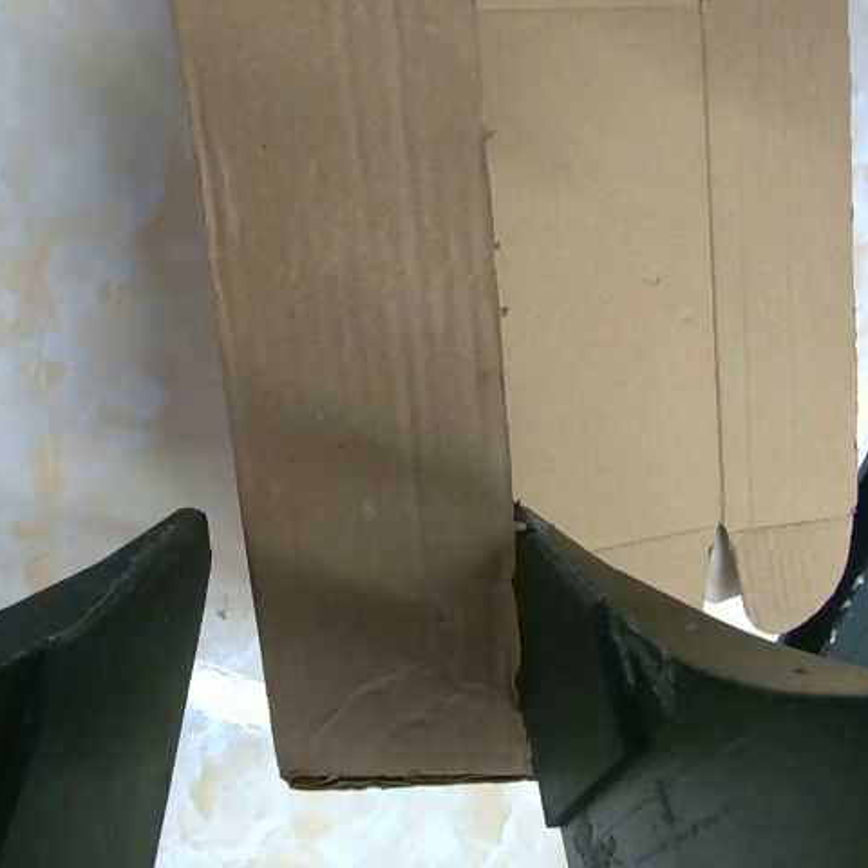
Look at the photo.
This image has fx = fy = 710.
Query: In normalised coordinates running from -1 at the left edge to +1 at the right edge, is the box located at [660, 136]'s horizontal coordinate positive or negative?
Result: Positive.
Query: To move the box located at [660, 136] off the picture by the shortest route, should it be slid right or left?
Result: Right.
